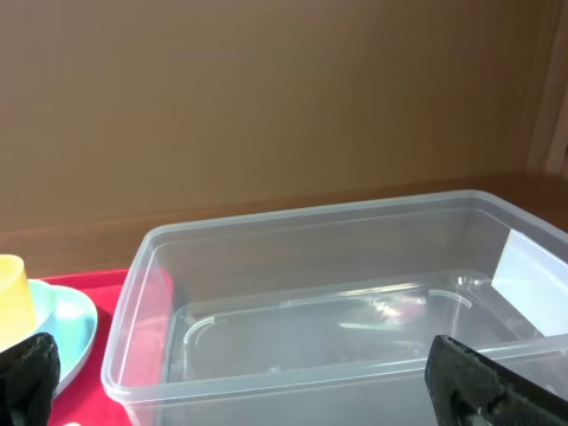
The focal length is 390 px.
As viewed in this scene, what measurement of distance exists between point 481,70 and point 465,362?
628 millimetres

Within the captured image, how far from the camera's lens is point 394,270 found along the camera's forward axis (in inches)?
15.89

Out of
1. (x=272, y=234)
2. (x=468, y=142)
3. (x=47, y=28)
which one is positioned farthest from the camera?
(x=468, y=142)

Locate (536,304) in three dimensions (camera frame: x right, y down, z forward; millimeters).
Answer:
(194, 71, 318)

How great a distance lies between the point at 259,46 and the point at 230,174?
19.5 cm

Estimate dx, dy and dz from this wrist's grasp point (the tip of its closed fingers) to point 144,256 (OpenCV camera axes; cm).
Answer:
(-10.2, 0.1, 20.6)

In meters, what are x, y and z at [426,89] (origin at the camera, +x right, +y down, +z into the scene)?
(0.213, -0.187, 0.602)

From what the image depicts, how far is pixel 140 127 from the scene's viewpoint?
1.831 feet

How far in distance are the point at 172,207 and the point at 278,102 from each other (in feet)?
0.787

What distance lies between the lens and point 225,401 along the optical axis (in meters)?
0.207

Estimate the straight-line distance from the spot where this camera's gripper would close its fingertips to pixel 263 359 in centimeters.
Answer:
25.5

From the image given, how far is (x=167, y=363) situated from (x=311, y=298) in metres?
0.155

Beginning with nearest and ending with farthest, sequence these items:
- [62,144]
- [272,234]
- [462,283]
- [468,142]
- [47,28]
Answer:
[272,234] → [462,283] → [47,28] → [62,144] → [468,142]

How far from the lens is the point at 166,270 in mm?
352

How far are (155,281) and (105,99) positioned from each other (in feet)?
1.132

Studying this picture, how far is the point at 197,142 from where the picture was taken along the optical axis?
58.1 cm

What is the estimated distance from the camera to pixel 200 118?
56.7 cm

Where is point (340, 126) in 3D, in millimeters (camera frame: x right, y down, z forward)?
(85, -134, 605)

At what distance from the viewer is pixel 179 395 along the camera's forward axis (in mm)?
199

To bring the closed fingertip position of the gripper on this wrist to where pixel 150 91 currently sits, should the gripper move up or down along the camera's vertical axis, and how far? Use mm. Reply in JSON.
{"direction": "up", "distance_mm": 211}

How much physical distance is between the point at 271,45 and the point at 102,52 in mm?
237

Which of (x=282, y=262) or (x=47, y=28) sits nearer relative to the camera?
(x=282, y=262)

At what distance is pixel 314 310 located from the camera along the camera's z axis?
15.08 inches

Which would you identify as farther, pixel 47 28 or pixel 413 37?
pixel 413 37

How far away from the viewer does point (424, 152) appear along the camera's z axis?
64.7 centimetres

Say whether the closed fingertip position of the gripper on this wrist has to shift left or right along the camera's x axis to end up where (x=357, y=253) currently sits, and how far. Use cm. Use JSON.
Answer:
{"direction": "right", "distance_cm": 8.2}
